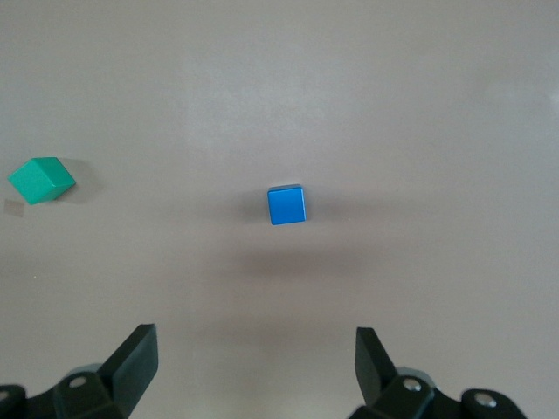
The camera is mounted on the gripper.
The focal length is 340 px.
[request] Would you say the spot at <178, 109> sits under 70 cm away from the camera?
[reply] yes
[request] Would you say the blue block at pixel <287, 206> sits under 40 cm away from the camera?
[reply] no
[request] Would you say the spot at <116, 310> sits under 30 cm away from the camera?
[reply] no
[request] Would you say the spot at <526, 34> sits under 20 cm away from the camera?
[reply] no
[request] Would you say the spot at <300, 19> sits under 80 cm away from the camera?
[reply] yes
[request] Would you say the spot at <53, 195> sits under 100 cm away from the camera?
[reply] yes
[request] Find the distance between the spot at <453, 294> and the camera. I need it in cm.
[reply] 55.7
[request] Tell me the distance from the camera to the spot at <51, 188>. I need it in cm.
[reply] 47.2
